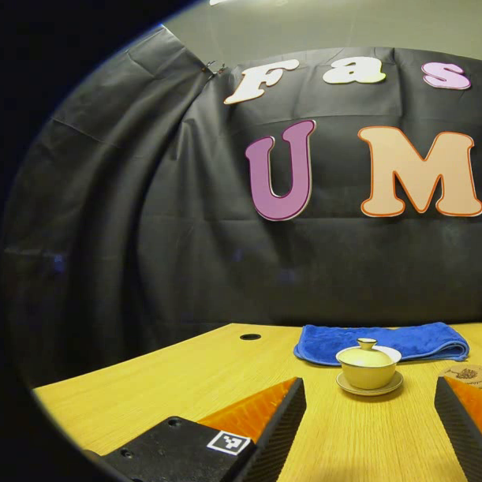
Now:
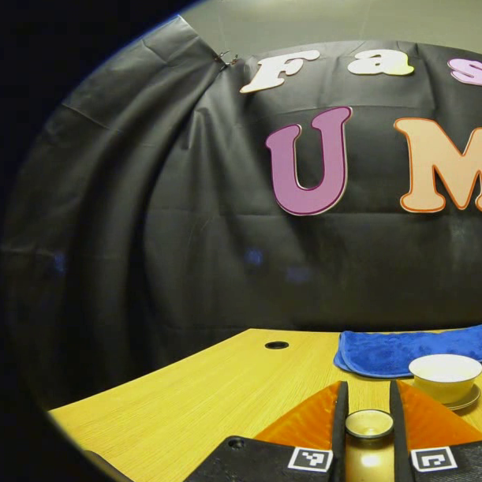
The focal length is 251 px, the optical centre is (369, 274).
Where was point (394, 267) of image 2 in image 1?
[358, 268]
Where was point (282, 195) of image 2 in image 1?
[259, 202]
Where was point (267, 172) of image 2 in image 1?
[246, 180]
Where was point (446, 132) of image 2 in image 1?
[410, 138]
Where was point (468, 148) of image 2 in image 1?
[430, 153]
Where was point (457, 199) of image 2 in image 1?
[417, 203]
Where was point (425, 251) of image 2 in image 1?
[386, 252]
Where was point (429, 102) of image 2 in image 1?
[396, 109]
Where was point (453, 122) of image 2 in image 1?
[418, 128]
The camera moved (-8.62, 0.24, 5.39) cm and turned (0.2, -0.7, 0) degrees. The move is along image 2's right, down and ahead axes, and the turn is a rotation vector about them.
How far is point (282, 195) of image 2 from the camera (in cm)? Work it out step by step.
In image 1: (259, 202)
Lens distortion: too large to triangulate
Estimated depth ≈ 61.7 cm
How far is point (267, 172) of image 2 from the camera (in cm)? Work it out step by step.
In image 1: (246, 180)
Lens distortion: too large to triangulate
Estimated depth ≈ 61.7 cm
